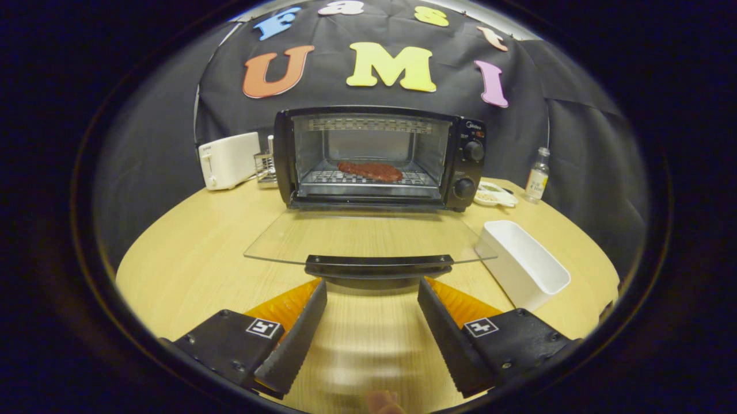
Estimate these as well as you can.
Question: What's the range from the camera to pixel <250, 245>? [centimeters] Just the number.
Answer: 21.6

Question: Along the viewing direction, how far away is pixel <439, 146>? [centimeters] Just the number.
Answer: 29.8

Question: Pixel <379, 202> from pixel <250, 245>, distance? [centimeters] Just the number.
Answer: 21.9

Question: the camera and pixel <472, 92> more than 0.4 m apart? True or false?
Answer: True.

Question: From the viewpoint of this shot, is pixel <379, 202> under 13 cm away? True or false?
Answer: False.

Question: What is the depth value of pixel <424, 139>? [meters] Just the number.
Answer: 0.373

